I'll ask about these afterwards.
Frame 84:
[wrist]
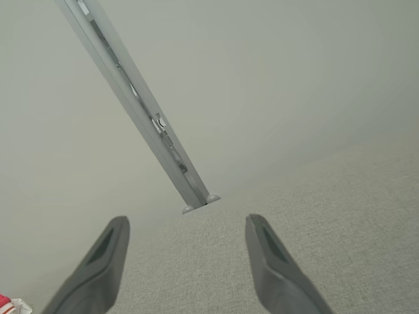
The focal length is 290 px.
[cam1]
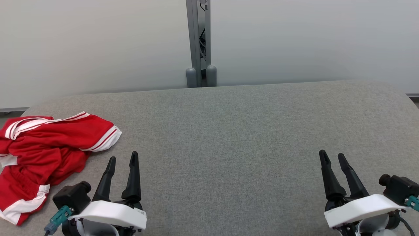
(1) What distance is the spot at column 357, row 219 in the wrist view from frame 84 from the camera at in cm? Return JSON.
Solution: {"estimate_cm": 28.9}
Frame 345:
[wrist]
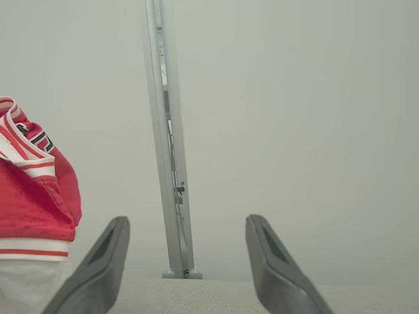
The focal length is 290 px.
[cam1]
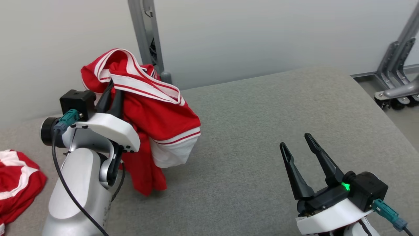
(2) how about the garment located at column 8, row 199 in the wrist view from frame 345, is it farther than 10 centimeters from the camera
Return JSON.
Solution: {"estimate": true}
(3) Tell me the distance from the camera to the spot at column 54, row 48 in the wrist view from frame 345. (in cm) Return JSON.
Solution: {"estimate_cm": 78.0}
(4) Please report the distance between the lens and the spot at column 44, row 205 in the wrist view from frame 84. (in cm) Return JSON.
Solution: {"estimate_cm": 82.8}
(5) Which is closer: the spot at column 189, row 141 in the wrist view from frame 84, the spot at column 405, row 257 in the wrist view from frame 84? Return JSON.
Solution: {"estimate": "spot at column 405, row 257 in the wrist view from frame 84"}
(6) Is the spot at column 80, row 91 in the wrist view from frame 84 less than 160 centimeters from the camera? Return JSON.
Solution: {"estimate": true}
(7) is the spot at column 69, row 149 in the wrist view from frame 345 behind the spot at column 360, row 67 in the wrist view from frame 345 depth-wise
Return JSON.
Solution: {"estimate": true}
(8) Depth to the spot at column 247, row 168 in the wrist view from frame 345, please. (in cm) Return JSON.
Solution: {"estimate_cm": 74.4}
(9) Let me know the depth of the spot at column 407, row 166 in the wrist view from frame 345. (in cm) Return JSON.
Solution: {"estimate_cm": 67.5}
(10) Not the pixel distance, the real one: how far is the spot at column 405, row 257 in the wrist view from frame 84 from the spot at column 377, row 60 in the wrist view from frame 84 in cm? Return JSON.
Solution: {"estimate_cm": 52.1}
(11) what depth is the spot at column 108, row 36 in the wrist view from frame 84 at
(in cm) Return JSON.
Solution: {"estimate_cm": 65.8}
